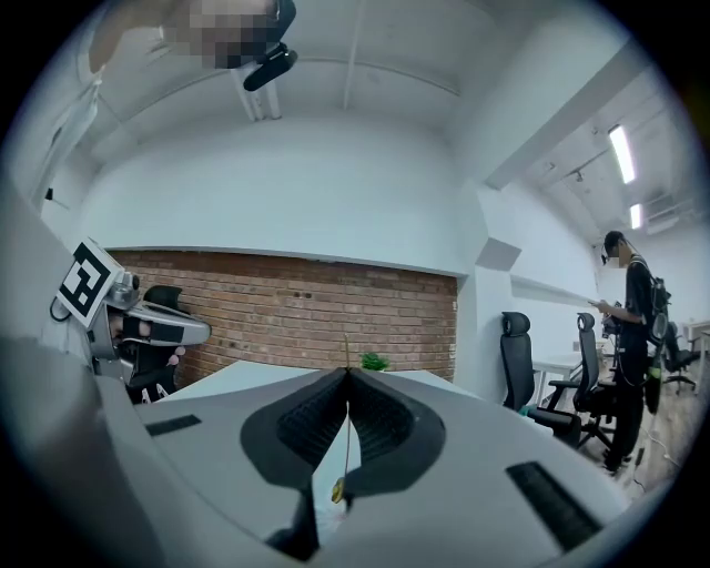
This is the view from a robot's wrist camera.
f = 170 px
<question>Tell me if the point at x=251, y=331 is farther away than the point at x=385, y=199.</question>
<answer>Nope.</answer>
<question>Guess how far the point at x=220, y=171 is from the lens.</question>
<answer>35.9 in.</answer>
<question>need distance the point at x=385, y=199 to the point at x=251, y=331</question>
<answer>47.2 in.</answer>
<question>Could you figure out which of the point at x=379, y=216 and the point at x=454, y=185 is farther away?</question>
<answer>The point at x=454, y=185.</answer>
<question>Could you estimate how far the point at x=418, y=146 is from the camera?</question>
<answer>48.0 in.</answer>
